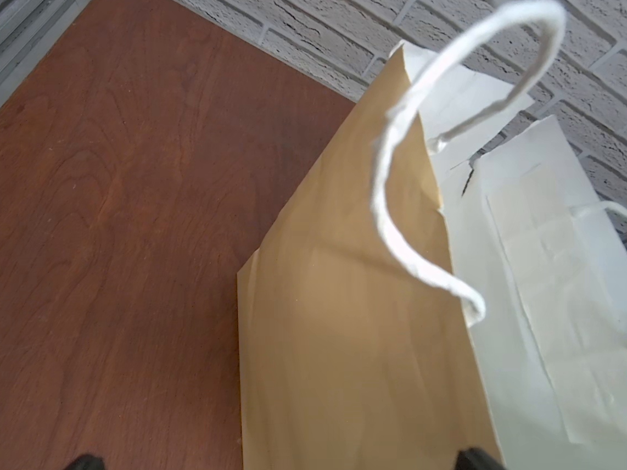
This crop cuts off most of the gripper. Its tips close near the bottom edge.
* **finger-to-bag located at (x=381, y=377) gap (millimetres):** 86
